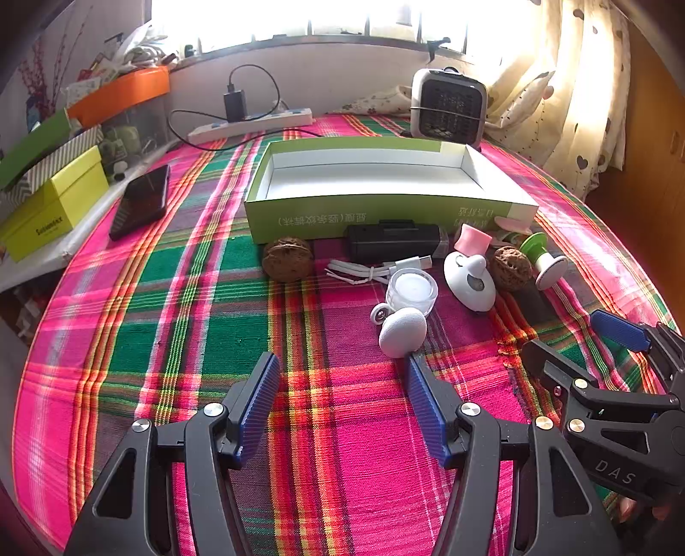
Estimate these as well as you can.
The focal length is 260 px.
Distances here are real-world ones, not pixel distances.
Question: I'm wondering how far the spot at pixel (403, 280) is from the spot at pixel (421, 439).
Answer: ~3.2 in

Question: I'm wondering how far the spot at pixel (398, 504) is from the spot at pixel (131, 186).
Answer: ~17.5 in

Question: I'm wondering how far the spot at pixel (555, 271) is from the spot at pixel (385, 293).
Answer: ~5.0 in

